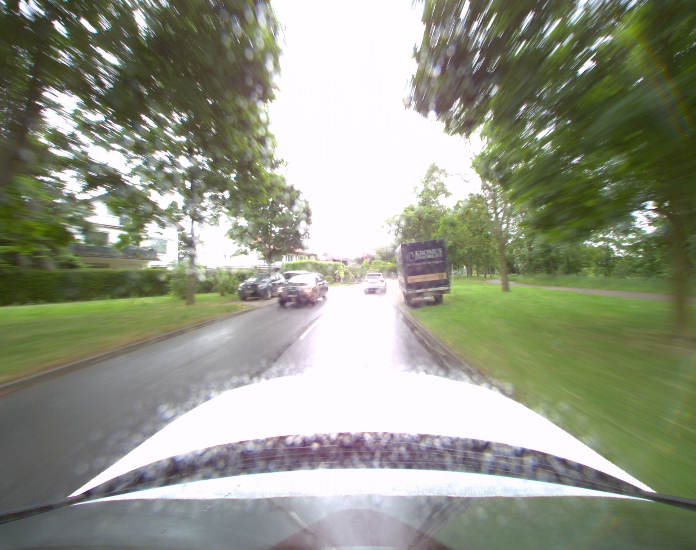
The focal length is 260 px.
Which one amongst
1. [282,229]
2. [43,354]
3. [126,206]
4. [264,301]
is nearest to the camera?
[43,354]

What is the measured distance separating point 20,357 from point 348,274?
33581mm

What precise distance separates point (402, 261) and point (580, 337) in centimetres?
668

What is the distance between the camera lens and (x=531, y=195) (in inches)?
169

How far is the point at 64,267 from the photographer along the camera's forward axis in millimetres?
16228

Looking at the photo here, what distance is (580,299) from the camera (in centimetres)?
924

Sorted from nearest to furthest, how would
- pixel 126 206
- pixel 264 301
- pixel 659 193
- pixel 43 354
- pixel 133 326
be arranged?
pixel 659 193, pixel 43 354, pixel 133 326, pixel 126 206, pixel 264 301

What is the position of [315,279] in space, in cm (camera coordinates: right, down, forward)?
(-218, 36, 1536)

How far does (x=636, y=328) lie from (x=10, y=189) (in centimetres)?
1287

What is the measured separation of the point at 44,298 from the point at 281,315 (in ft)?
49.0

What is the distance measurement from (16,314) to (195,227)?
6.46 meters

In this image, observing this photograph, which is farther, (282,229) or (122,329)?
(282,229)

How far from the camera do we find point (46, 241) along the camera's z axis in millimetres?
8667

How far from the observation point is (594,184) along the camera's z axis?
4.98m

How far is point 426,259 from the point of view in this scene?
35.8 feet

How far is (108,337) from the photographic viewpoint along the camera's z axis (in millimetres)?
5896

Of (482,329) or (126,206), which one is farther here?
(126,206)

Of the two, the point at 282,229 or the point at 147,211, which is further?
the point at 282,229

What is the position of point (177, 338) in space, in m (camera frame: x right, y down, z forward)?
(-4.33, 1.59, 6.43)

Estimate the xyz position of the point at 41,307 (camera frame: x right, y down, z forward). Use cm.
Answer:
(-1361, 145, 1139)

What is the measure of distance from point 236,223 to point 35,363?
17791 millimetres

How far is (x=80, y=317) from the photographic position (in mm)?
8269

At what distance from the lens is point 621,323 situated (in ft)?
18.0
